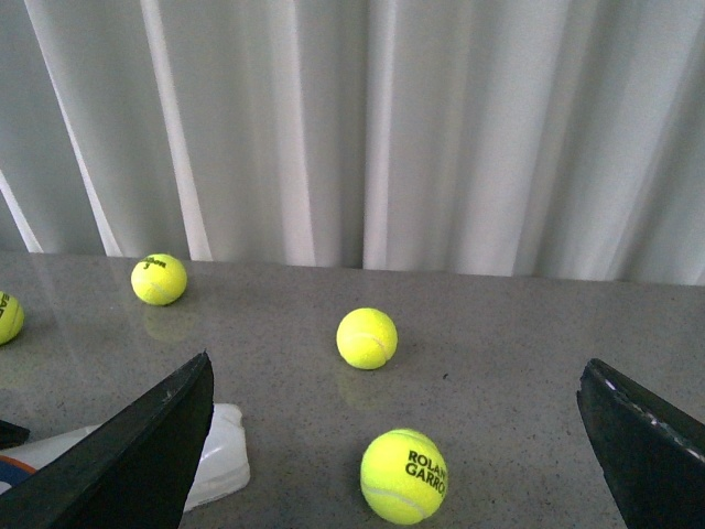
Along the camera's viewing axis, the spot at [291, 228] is 69.1 centimeters out.
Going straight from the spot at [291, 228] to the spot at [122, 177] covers 26.8 centimeters.
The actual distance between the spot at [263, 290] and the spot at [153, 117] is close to 29.4 centimeters.
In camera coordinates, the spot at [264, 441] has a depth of 41.2 centimeters.
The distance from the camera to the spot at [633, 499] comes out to 8.3 centimeters.
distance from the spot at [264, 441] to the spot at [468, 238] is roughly 42.5 centimeters
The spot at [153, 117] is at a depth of 62.6 centimeters.
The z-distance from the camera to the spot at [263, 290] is 64.5 centimeters.
